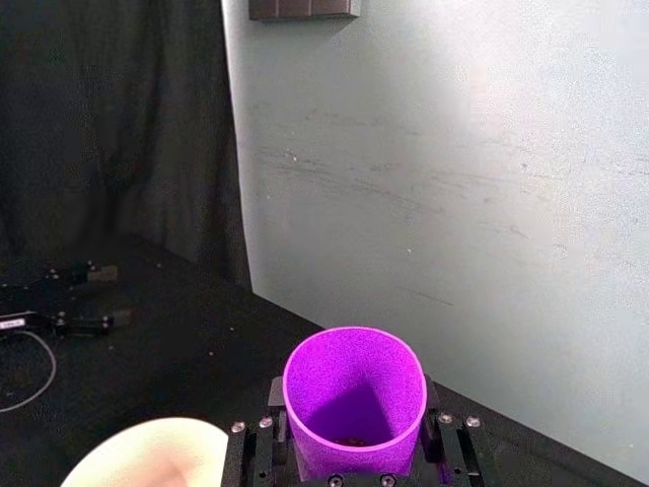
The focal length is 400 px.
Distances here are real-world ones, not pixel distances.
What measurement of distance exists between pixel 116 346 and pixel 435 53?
696 mm

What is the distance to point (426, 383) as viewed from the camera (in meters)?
0.148

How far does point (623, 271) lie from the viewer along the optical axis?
0.618 m

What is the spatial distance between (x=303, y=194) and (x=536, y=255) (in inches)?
20.60

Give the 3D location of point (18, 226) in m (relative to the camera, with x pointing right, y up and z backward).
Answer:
(-0.630, 0.035, -0.816)

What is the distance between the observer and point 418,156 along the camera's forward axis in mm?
765

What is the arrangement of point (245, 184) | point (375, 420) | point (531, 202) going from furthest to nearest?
point (245, 184), point (531, 202), point (375, 420)

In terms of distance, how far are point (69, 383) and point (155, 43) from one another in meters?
0.707

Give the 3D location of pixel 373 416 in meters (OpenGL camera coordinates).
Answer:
(0.021, -0.072, -0.166)

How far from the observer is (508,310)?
2.446ft

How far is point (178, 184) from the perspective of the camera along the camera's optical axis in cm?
99.2

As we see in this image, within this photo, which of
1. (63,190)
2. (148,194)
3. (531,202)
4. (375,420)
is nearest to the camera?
(375,420)

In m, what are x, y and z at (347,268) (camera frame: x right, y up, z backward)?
(0.056, -0.058, -0.954)

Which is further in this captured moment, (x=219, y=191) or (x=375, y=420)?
(x=219, y=191)

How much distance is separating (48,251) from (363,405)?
918mm

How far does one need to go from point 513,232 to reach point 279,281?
2.096 ft

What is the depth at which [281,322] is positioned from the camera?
2.049 ft

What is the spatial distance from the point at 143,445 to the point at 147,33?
2.705 ft

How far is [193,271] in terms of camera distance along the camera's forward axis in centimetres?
77.0

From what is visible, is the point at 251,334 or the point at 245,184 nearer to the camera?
the point at 251,334

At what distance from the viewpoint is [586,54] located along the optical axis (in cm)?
56.8

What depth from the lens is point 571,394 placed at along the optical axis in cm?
72.2

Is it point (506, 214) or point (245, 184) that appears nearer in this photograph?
point (506, 214)
